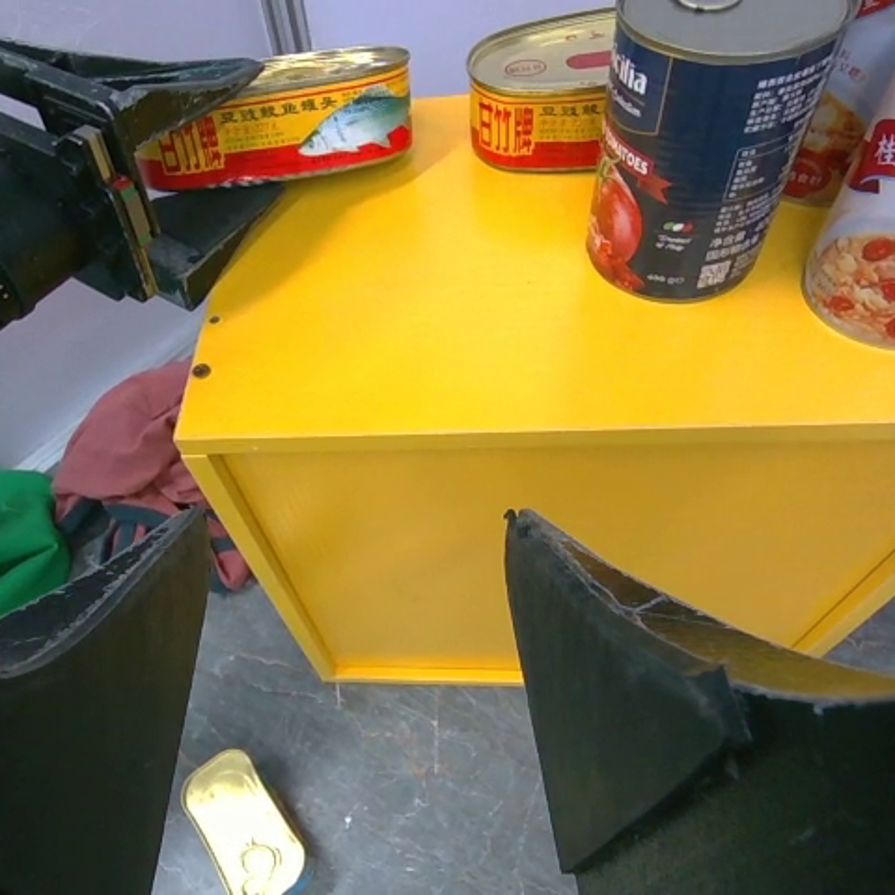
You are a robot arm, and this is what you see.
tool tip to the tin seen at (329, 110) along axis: 25.9 centimetres
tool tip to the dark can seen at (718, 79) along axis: 15.4 centimetres
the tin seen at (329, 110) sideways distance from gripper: left by 1.3 centimetres
